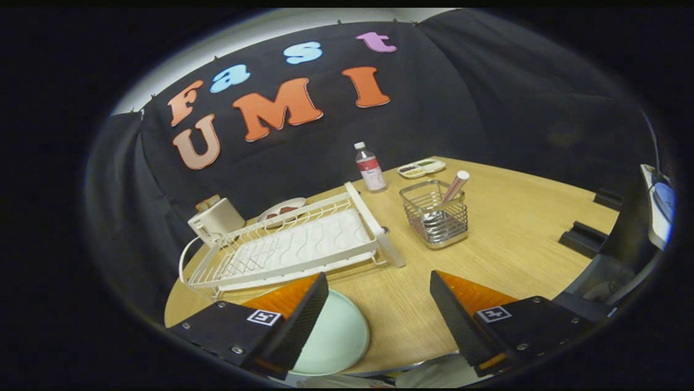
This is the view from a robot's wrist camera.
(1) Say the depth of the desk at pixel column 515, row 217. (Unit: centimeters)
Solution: 24.7 cm
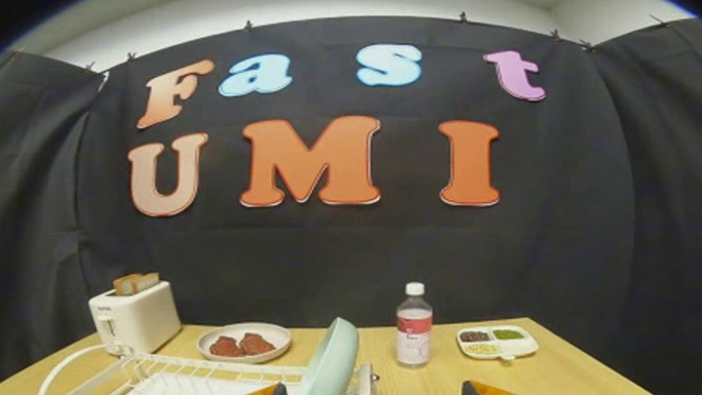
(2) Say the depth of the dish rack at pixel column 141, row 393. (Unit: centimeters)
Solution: 38.9 cm
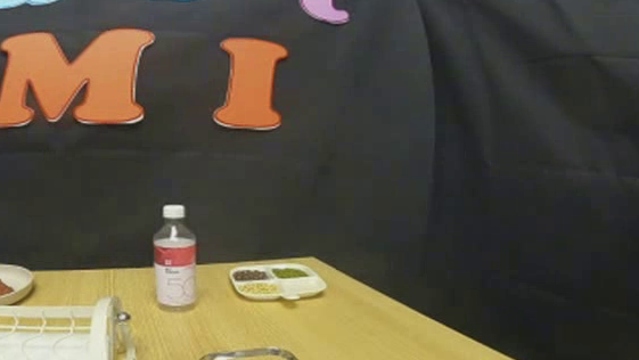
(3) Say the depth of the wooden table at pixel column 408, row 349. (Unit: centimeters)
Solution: 43.1 cm
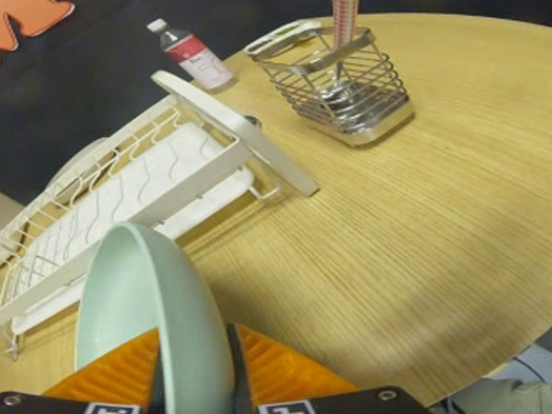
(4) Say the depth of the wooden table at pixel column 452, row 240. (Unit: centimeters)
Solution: 19.0 cm
